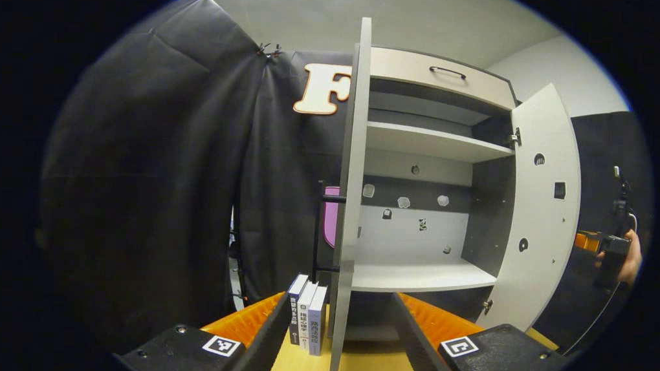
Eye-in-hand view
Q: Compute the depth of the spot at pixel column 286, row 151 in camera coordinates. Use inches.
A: About 32.1 inches.
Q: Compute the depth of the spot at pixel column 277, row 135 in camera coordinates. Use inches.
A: About 32.1 inches.
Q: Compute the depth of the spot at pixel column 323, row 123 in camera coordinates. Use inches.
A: About 31.7 inches.
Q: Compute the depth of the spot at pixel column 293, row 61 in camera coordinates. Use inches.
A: About 32.4 inches.
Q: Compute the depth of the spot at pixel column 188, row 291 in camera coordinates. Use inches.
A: About 16.9 inches.
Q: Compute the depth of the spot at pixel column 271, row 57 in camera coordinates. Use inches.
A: About 32.9 inches.
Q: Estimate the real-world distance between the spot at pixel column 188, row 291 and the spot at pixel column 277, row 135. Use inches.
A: About 28.5 inches.
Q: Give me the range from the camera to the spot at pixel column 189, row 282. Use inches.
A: About 17.5 inches.
